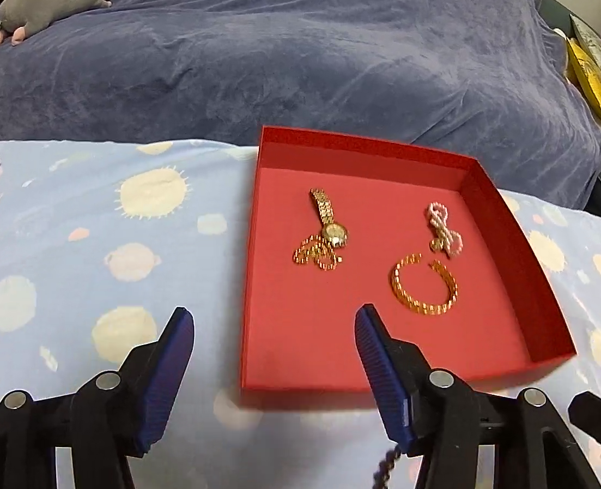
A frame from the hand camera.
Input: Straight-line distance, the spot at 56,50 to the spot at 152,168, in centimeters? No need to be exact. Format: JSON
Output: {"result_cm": 67}
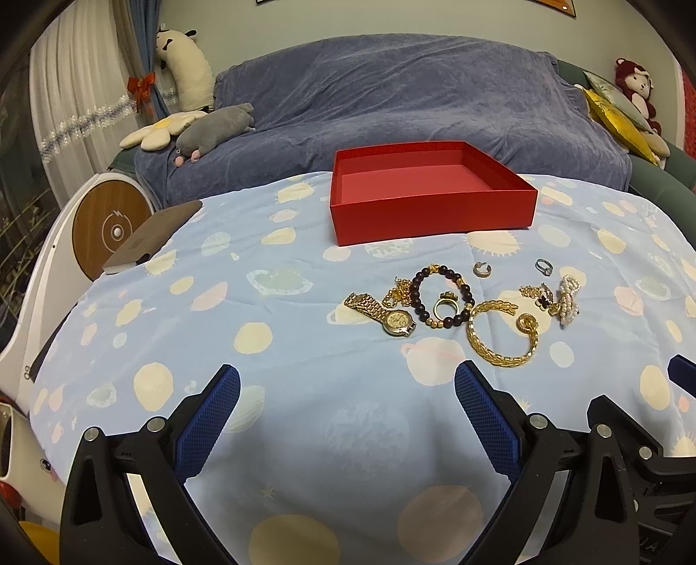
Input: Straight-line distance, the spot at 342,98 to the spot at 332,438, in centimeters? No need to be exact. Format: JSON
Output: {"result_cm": 131}
